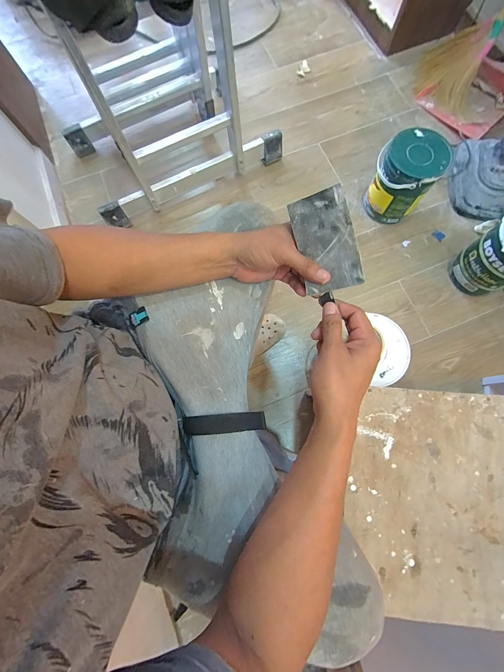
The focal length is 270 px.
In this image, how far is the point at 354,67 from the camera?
1.105 metres

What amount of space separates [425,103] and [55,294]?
144.4cm

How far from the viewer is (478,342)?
834 millimetres

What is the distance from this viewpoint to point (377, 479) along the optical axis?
17.97 inches

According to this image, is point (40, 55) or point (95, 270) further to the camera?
point (40, 55)

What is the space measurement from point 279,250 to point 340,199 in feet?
0.286

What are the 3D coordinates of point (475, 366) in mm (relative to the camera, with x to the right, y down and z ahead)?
(671, 92, 807)

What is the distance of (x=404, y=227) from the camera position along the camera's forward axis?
0.924 metres

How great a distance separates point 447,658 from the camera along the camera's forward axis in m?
0.549

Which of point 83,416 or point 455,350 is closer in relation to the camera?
point 83,416

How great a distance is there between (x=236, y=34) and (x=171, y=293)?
138.8 centimetres

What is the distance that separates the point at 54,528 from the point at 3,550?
52mm

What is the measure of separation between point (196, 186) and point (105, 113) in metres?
0.340

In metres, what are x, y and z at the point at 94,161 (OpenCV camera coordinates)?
(-0.606, -0.671, 1.033)

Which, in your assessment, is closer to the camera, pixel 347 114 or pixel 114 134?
pixel 114 134

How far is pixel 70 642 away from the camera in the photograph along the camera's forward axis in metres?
0.168

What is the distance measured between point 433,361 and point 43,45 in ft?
6.509

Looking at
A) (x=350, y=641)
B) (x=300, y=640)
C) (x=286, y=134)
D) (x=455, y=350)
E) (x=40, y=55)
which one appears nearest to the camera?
(x=300, y=640)

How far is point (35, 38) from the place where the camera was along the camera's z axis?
1.168 meters

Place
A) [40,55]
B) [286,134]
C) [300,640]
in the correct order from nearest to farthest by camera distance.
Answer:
[300,640] → [286,134] → [40,55]

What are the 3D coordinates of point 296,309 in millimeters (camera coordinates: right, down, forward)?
(144, -86, 868)

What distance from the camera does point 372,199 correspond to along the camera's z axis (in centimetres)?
88.6

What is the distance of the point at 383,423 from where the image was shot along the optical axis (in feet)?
1.573
